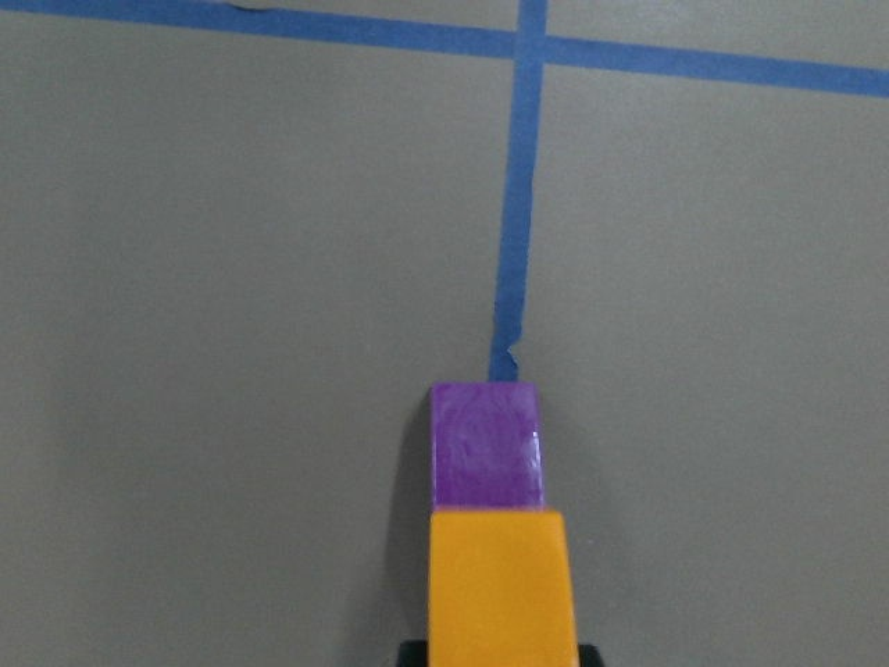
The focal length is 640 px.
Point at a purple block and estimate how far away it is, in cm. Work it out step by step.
Pixel: (486, 423)
Edge pixels: (432, 445), (539, 445)
Size in pixels = 539 - 432 = 107 px
Actual size: about 3.1 cm
Depth = focal length * actual size / size in pixels = 640 * 3.1 / 107 = 18.5 cm
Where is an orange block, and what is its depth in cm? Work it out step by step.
Pixel: (502, 607)
Edge pixels: (429, 588), (570, 588)
Size in pixels = 570 - 429 = 141 px
Actual size: about 3.2 cm
Depth = focal length * actual size / size in pixels = 640 * 3.2 / 141 = 14.5 cm
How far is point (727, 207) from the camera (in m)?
0.22
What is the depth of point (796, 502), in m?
0.21
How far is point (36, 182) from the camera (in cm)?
20.9
